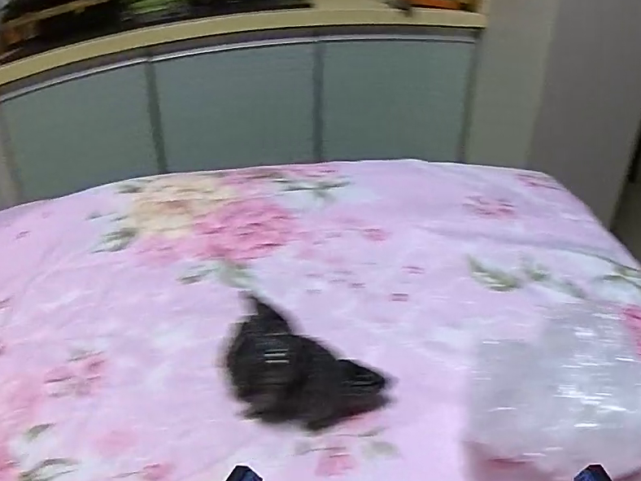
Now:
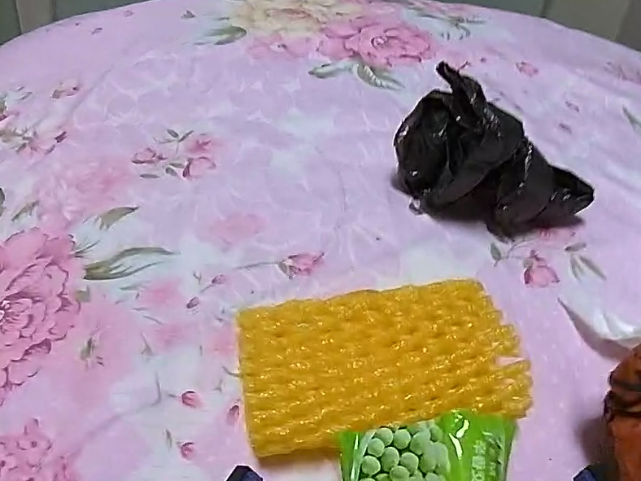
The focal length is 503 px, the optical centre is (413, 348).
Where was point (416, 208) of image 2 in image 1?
[241, 416]
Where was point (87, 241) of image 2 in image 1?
[19, 452]
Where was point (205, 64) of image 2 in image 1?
[102, 274]
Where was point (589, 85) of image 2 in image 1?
[437, 238]
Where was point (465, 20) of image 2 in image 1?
[332, 185]
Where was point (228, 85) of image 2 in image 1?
[118, 298]
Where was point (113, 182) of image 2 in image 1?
[34, 400]
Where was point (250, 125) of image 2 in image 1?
[131, 342]
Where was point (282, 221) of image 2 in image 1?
[146, 436]
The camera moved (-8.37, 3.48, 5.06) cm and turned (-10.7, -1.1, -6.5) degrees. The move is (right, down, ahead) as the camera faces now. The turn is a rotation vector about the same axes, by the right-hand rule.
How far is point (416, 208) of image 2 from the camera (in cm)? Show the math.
Same point in image 1: (241, 416)
Lens distortion: too large to triangulate
Depth ≈ 19.8 cm
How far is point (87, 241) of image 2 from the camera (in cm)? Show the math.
Same point in image 1: (19, 452)
Lens distortion: too large to triangulate
Depth ≈ 16.2 cm
